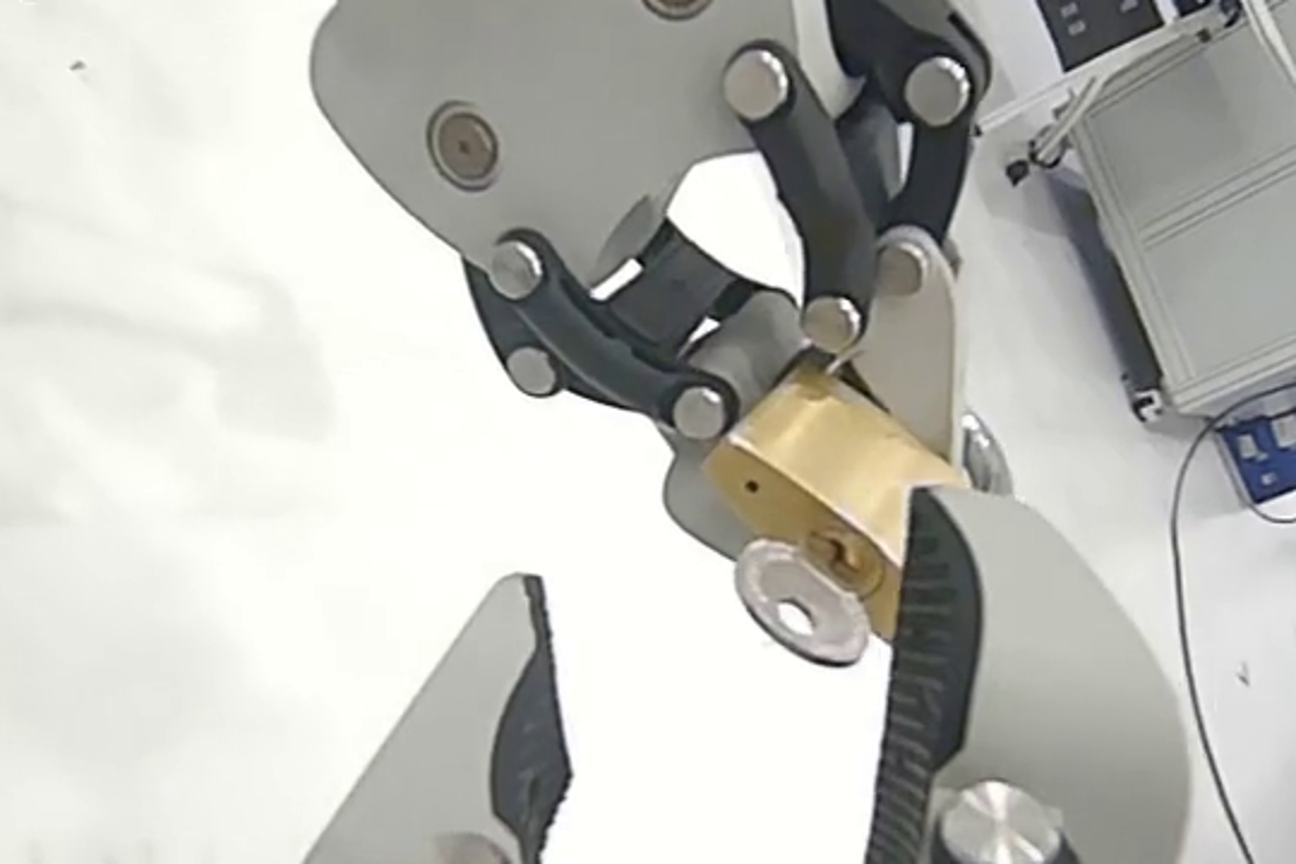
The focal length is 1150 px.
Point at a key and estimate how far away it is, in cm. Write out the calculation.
Location: (802, 596)
Opposite edges: (741, 557), (861, 653)
Span in the image = sqrt((861 - 741)**2 + (653 - 557)**2) = 154 px
True span ~ 2.3 cm
Depth = focal length * true span / span in the image = 1150 * 2.3 / 154 = 17.2 cm
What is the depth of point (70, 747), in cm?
27.3
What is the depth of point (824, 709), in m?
0.49
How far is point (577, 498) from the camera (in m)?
0.42
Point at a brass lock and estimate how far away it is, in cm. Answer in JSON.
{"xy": [822, 474], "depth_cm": 16.2}
